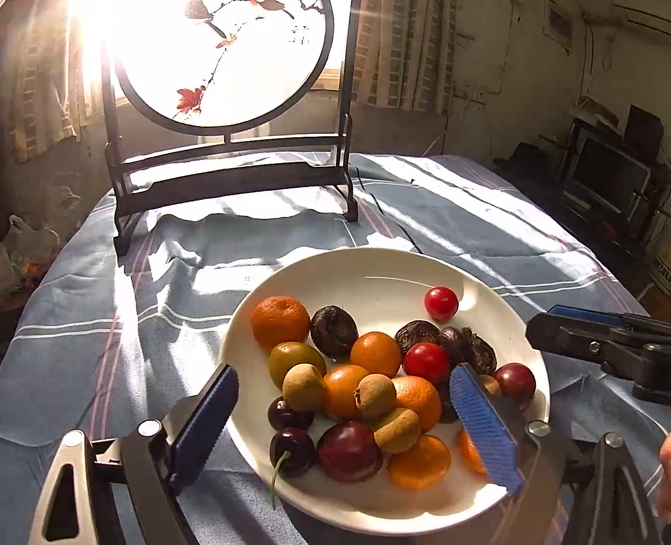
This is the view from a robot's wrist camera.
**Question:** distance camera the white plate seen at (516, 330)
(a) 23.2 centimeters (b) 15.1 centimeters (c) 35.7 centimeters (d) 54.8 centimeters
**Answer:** a

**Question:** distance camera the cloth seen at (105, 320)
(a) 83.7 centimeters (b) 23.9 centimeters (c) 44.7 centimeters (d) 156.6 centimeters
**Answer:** b

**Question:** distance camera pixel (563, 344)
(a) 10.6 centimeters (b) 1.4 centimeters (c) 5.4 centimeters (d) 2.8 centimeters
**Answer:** a

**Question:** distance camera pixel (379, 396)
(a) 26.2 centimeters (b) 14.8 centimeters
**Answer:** b

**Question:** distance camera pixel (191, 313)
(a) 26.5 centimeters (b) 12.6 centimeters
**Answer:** a

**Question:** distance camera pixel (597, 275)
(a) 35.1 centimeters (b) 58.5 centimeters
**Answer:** a

